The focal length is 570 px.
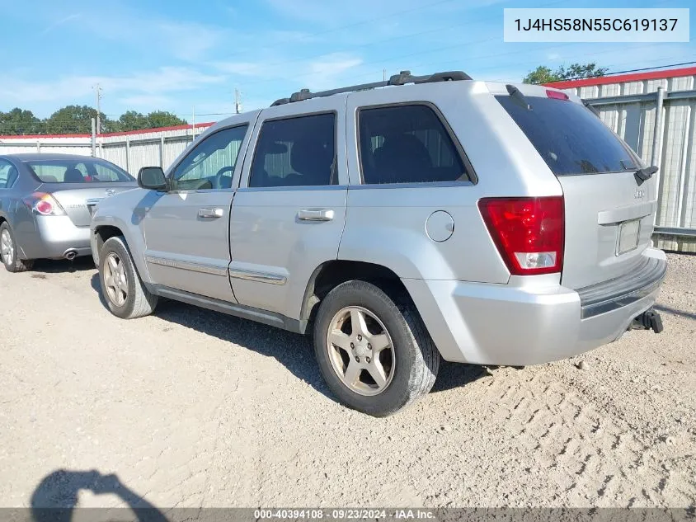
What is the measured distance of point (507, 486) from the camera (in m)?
2.66

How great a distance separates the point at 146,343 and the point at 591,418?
3.43 metres

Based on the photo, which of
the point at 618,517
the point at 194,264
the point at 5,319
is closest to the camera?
the point at 618,517

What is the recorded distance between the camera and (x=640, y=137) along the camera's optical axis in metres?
8.29

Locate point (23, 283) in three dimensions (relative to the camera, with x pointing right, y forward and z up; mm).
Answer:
(-4023, 7015, -276)

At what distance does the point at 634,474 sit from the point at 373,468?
126 centimetres

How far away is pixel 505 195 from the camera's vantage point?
2699 mm

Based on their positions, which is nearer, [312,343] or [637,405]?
[637,405]

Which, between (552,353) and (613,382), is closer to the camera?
(552,353)

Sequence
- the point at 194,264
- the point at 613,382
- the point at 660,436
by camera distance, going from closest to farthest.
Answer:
the point at 660,436 → the point at 613,382 → the point at 194,264

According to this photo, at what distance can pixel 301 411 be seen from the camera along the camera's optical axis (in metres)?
3.47

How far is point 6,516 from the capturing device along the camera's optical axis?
2534mm

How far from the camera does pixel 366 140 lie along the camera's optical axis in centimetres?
341

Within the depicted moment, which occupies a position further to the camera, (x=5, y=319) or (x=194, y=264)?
(x=5, y=319)

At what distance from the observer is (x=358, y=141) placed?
135 inches

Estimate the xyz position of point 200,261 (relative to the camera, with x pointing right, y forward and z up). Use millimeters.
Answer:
(-1134, 4356, -6)

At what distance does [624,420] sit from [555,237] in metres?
1.30

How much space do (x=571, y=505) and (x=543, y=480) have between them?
20 centimetres

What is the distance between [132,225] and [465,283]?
11.2 ft

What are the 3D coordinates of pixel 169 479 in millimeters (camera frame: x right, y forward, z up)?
(-883, 2798, -1080)

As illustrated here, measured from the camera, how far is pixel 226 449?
306 centimetres

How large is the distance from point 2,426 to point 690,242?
26.5 ft

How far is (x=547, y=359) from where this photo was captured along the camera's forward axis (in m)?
2.83
